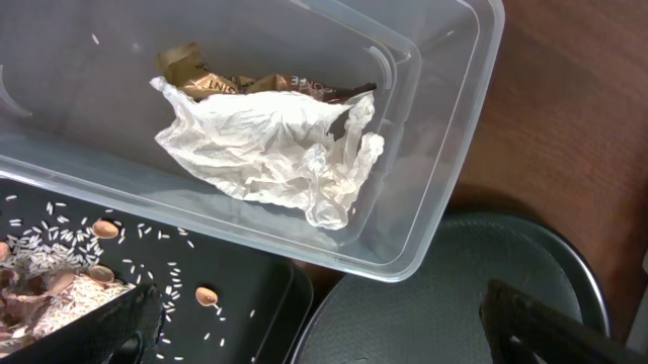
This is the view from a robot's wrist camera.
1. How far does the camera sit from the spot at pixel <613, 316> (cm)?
around 38.0 centimetres
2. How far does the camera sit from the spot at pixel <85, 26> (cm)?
around 23.6 centimetres
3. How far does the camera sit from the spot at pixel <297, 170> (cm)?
around 24.7 centimetres
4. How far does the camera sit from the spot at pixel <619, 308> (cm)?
around 38.1 centimetres
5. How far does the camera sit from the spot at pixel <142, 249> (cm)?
around 25.6 centimetres
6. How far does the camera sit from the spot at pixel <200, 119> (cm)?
around 22.9 centimetres
